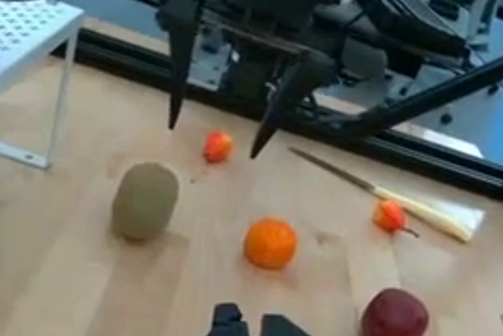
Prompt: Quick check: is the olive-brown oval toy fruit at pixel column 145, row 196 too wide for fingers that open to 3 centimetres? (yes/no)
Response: Yes.

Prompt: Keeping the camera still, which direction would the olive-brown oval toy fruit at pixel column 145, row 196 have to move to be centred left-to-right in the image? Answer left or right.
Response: right

